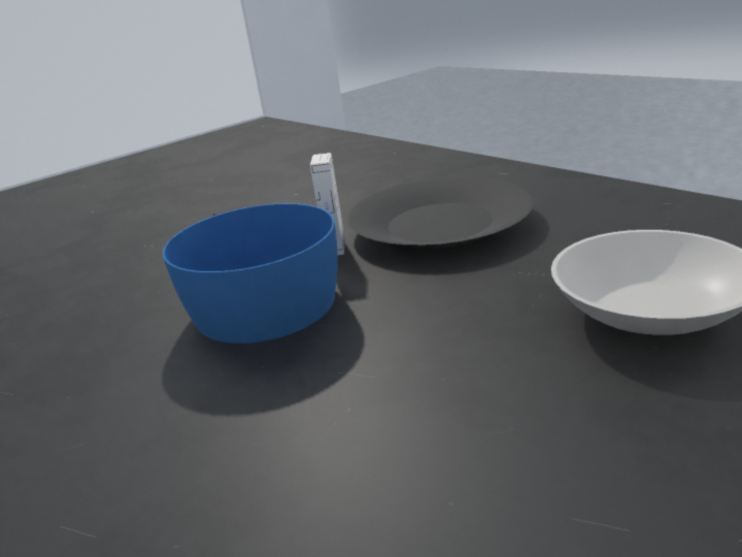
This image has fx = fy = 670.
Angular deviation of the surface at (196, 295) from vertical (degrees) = 6
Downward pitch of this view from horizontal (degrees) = 26
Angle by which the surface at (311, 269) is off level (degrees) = 86
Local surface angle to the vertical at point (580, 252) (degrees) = 30
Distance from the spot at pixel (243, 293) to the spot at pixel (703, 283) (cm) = 30.4
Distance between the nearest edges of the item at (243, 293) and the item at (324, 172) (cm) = 2.7
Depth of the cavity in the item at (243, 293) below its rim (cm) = 5.6
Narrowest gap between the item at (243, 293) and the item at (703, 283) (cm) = 15.1
